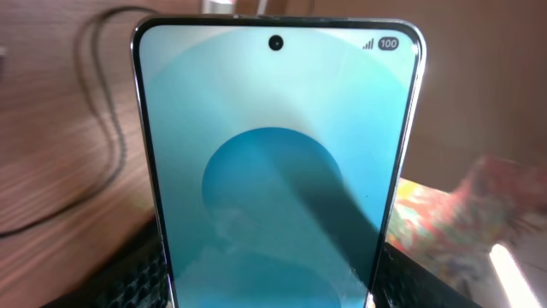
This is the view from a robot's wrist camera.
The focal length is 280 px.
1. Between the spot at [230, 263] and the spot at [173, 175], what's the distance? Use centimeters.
3.5 cm
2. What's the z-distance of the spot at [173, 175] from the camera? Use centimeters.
8.0 cm
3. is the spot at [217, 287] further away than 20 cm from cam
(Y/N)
N
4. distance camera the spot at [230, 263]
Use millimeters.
91 mm
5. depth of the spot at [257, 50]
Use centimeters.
6.8 cm
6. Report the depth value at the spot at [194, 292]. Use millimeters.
95 mm
